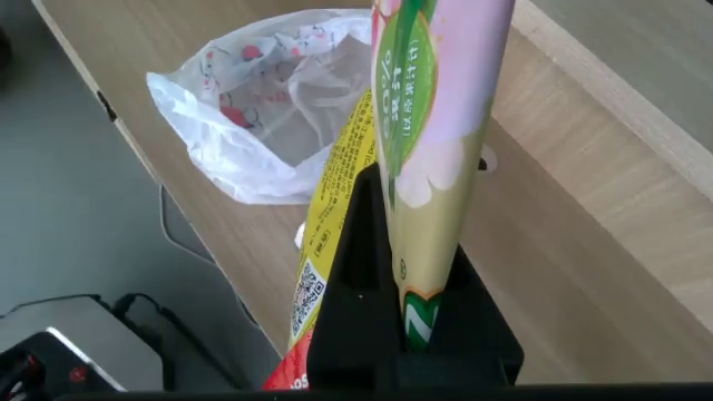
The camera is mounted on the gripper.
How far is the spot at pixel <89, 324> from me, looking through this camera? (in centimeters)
85.0 cm
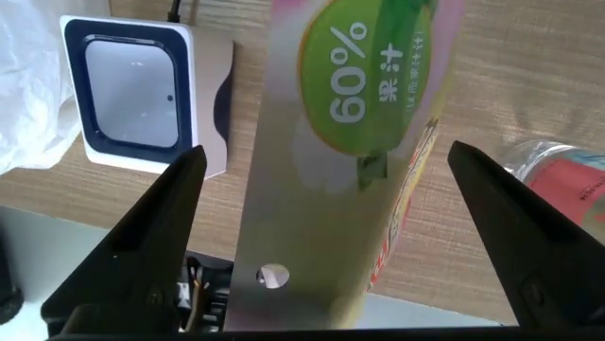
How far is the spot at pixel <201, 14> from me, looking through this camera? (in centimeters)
23.9 cm
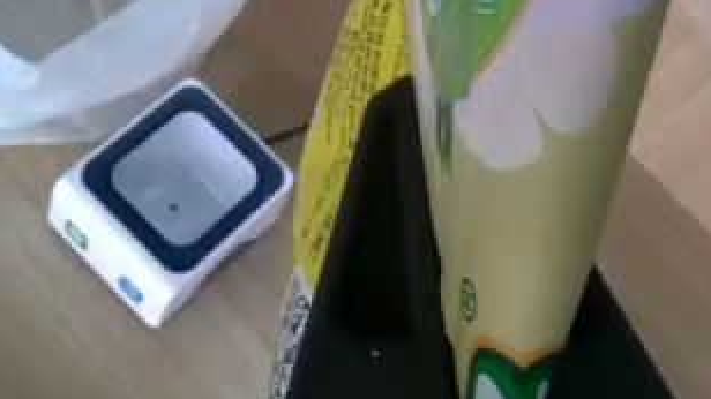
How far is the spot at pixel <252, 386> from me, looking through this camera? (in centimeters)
46.1 cm
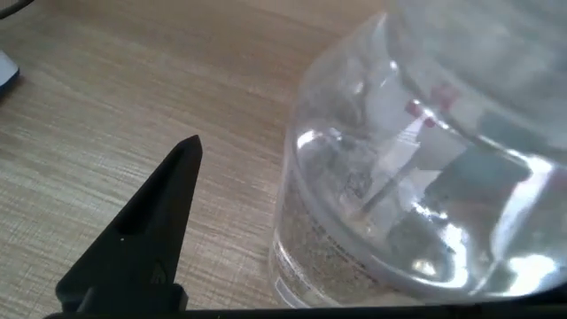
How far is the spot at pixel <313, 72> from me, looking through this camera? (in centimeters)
26.4 cm
